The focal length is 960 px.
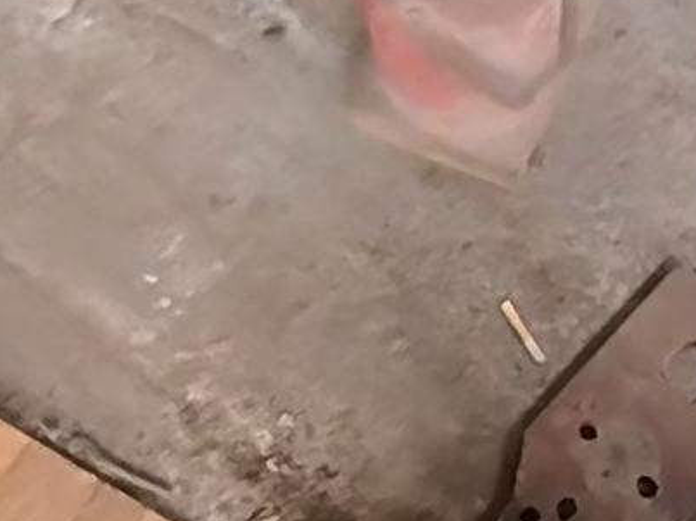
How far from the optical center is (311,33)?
836 millimetres

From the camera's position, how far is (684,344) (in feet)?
2.249

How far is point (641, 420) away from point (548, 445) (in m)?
0.071

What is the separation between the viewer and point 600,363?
27.29 inches

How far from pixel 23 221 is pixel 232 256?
167 mm

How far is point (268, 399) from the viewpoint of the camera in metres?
0.731

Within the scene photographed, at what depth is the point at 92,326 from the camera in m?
0.776

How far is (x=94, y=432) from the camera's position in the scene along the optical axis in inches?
29.21

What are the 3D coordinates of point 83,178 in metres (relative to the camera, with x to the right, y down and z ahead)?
(-0.200, -0.060, 0.821)

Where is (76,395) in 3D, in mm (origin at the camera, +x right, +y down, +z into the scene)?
(-195, 105, 756)

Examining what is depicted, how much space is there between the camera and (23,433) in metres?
0.745

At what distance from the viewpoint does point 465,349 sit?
0.723 metres

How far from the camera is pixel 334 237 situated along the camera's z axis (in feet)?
2.529

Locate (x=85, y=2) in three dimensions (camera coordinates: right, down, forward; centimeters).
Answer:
(-20.8, -20.9, 88.0)
